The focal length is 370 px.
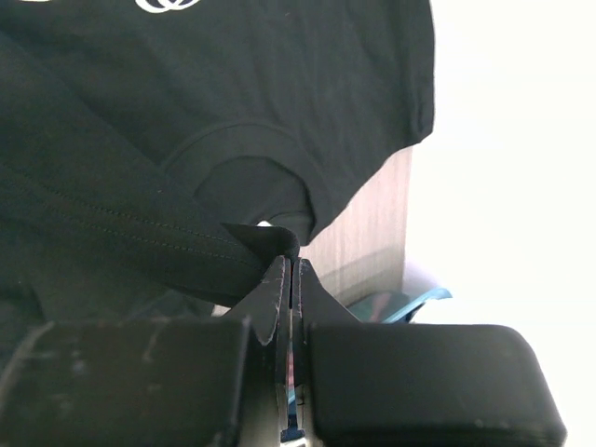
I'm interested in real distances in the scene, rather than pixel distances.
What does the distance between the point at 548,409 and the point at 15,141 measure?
19.1 centimetres

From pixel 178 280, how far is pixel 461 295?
0.378m

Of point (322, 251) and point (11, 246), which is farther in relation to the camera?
point (322, 251)

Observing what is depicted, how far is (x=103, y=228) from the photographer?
17.0 centimetres

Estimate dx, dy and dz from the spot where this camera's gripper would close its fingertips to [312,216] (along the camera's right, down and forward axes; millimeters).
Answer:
(15, -24, 184)

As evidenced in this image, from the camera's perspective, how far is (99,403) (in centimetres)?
3.1

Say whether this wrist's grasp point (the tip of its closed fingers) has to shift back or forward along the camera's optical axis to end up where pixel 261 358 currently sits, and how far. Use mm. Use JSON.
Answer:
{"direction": "back", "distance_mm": 103}

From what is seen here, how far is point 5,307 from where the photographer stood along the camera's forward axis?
18.7 cm

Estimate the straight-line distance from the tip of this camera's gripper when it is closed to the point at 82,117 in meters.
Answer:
0.113

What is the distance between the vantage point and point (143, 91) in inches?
8.29

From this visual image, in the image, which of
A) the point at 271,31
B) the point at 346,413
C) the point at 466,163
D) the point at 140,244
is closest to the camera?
the point at 346,413

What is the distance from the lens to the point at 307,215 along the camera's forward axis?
33.0 centimetres

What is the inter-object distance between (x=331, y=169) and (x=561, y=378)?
338mm

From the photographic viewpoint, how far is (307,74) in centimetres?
29.7

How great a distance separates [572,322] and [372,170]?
25.8cm

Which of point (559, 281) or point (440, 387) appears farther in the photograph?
point (559, 281)

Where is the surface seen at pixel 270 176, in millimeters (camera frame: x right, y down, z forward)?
(-23, -37, 293)

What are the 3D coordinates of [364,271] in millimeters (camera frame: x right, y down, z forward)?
(77, 57, 431)

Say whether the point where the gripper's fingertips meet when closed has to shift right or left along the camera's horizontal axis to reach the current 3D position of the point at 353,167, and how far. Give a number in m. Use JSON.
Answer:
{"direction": "right", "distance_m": 0.057}

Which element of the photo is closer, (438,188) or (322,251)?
(322,251)

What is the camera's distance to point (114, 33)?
19.3 centimetres

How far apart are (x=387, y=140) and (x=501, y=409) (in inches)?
15.07

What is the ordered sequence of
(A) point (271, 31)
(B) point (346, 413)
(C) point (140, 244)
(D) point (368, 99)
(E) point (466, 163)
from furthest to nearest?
(E) point (466, 163) > (D) point (368, 99) > (A) point (271, 31) > (C) point (140, 244) > (B) point (346, 413)

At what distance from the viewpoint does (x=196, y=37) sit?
225 mm

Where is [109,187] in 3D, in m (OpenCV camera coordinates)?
(-0.086, -0.016, 0.163)

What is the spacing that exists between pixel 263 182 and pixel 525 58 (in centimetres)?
28.7

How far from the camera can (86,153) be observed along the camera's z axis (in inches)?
6.23
